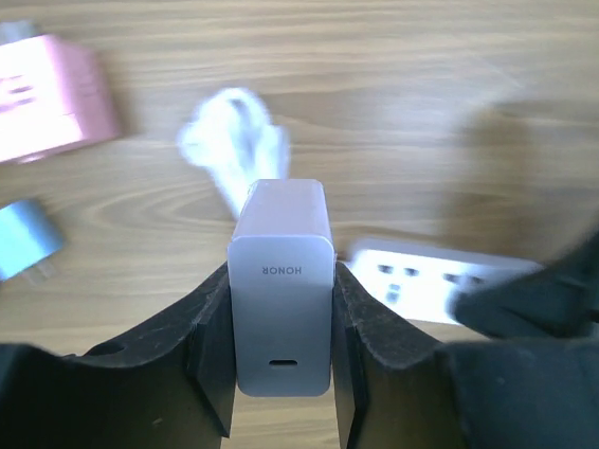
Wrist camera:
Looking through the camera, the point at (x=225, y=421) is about 109 millimeters away.
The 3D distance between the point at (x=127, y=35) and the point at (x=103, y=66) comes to 27 millimeters.
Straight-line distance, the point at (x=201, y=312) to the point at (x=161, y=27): 248 millimeters.
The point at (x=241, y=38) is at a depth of 282 millimeters.
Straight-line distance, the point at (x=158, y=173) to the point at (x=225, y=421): 227 millimeters.
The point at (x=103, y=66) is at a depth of 282 millimeters.
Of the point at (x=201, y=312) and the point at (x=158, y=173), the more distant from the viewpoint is the point at (x=158, y=173).
